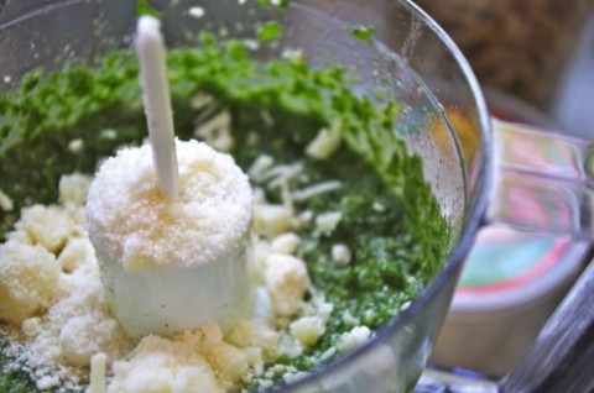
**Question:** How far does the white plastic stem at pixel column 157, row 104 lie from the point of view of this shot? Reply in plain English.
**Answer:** The depth of the white plastic stem at pixel column 157, row 104 is 41.2 centimetres.

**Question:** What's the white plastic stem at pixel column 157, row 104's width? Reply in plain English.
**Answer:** For the white plastic stem at pixel column 157, row 104, the width is 0.6 centimetres.

